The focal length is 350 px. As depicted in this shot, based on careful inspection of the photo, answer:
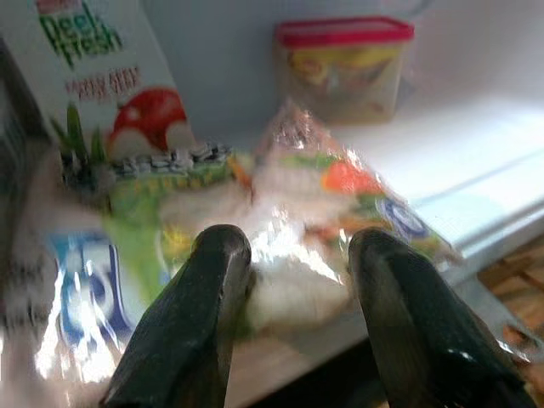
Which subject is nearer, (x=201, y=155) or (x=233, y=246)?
(x=233, y=246)

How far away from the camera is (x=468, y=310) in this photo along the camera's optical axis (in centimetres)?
6.3

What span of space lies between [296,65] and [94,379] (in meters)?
0.227

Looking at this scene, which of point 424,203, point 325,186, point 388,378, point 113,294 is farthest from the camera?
point 424,203

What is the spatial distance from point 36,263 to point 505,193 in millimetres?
228

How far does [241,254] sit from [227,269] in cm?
1.2

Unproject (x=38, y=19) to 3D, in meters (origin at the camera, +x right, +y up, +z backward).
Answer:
(-0.108, 0.085, -0.157)

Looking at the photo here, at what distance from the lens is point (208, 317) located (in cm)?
6.1

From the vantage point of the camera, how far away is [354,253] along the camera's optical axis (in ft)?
0.305

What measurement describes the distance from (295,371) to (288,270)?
0.120ft

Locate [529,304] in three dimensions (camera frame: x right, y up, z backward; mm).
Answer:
(139, -54, -186)

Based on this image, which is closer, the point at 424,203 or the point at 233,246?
the point at 233,246

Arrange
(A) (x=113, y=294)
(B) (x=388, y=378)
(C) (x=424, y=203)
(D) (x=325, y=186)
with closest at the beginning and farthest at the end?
(B) (x=388, y=378) < (A) (x=113, y=294) < (D) (x=325, y=186) < (C) (x=424, y=203)

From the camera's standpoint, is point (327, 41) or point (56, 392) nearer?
point (56, 392)

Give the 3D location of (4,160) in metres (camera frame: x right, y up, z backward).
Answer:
(-0.115, 0.019, -0.146)

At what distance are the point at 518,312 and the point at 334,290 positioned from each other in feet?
0.467

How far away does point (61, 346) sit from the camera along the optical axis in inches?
3.77

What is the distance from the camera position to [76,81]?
0.167 metres

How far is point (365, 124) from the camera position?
27.1 centimetres

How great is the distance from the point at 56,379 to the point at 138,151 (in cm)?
12.4

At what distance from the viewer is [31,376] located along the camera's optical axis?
0.089 m

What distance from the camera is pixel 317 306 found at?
0.332 ft

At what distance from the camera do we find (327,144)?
178 mm
